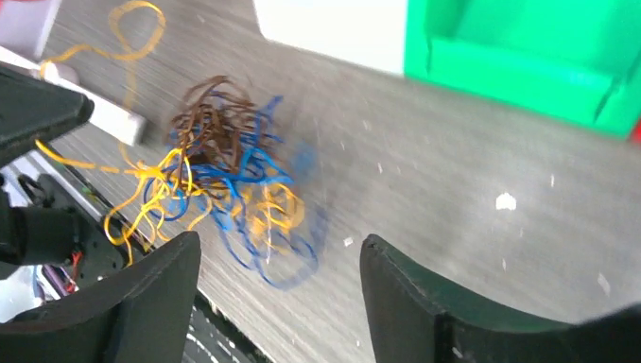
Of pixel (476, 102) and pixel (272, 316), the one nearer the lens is pixel (476, 102).
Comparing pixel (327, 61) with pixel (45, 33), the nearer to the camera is pixel (327, 61).
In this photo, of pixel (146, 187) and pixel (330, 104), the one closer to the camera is pixel (330, 104).
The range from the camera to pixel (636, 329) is 4.0 centimeters.
